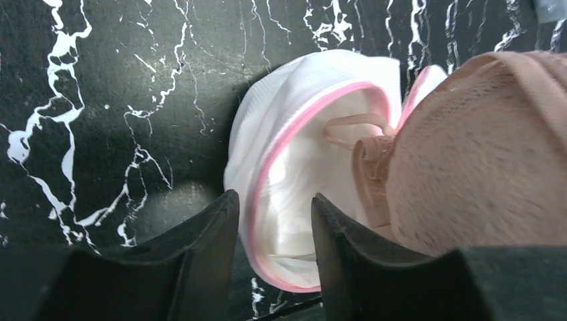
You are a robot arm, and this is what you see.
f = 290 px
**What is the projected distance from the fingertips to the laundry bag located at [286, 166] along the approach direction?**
2.1 in

